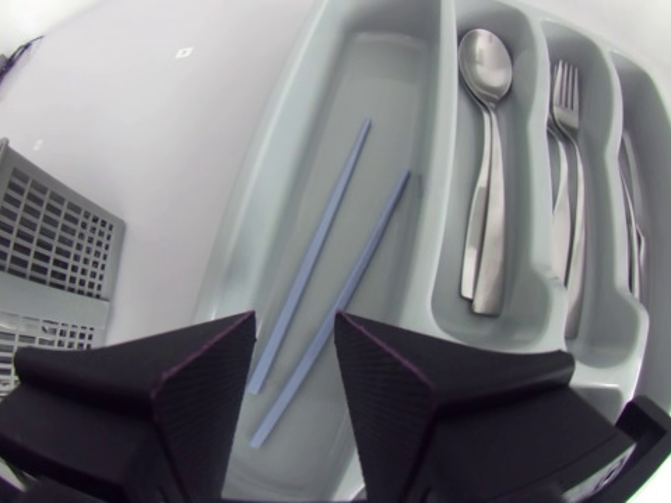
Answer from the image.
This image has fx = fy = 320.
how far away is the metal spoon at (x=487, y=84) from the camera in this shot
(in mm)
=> 178 mm.
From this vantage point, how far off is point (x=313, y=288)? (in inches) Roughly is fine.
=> 7 in.
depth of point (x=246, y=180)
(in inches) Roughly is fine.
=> 5 in.
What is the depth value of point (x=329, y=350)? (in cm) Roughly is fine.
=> 16 cm.
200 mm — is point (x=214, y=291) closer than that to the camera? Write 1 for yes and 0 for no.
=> 1
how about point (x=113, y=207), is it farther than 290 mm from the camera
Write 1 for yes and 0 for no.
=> 0
